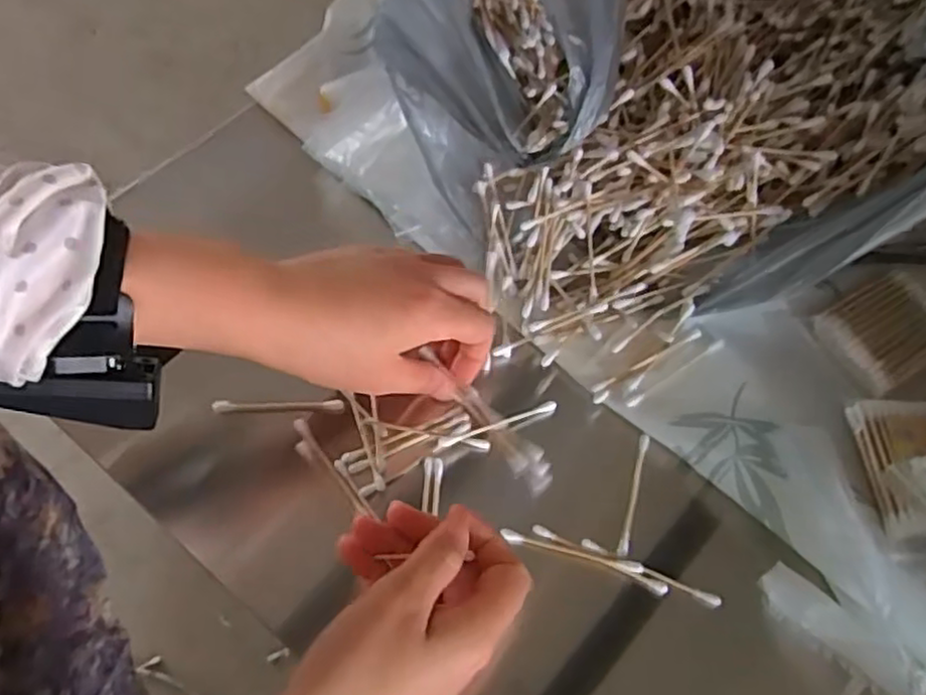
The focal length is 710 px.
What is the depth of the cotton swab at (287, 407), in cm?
39.5
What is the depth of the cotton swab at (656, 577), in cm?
35.1
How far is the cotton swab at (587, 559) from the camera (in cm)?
35.5
